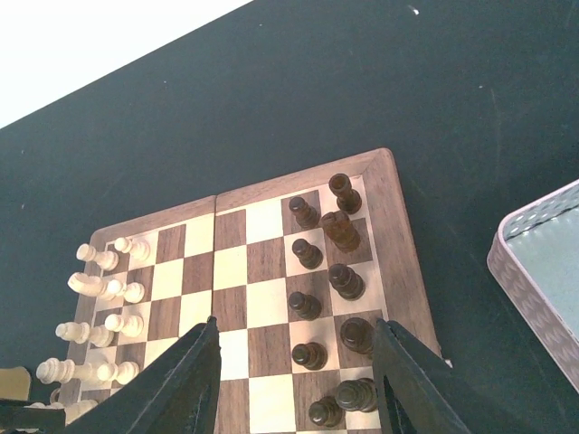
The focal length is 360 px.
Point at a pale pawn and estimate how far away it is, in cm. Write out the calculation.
Location: (107, 259)
Edge pixels: (77, 251), (116, 263)
Size in pixels = sqrt((116 - 77)**2 + (263 - 251)**2) = 41 px
Physical size ~ 3.3 cm
Depth = focal length * physical size / size in pixels = 360 * 3.3 / 41 = 29.0 cm
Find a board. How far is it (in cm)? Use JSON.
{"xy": [222, 261], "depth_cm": 26.7}
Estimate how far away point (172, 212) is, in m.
0.309
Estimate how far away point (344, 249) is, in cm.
22.8
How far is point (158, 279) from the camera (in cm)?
28.5
